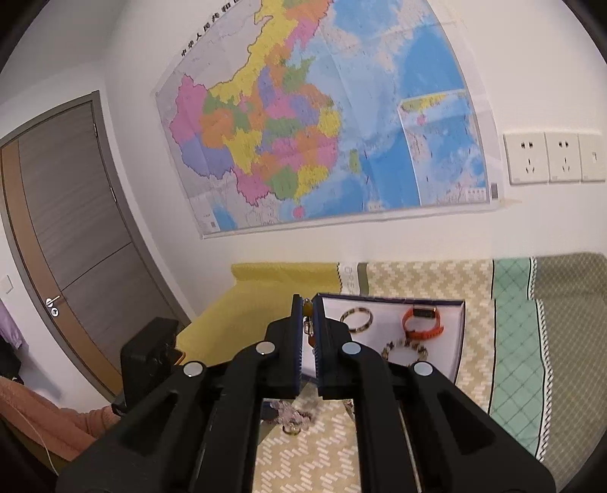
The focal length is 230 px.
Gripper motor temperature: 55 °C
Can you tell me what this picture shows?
A black gripper reaches over a white tray holding bracelets and a red wristband on a patterned cloth, in a room with a large map on the wall.

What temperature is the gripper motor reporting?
55 °C

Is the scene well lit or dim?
Fairly well lit

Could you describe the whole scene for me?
A wide-angle view of a room shows a surface covered with patterned and mustard-yellow fabric, where a dark-rimmed white tray holds a few bracelets and a red band. A colourful map hangs on the white wall beside a row of sockets, and a closed door stands on the left. The black jaws of a gripper reach in from the bottom, with another black device to their left.

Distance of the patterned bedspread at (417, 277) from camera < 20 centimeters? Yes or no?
No

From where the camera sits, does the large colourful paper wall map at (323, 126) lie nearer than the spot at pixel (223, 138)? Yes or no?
Yes

